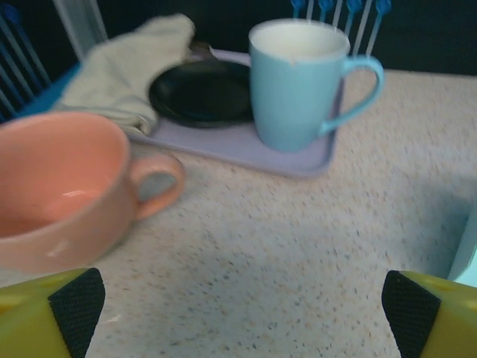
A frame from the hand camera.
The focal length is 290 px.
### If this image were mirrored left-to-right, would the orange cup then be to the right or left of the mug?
right

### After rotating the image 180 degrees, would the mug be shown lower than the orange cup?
yes

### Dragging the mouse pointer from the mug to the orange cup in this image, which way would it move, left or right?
left

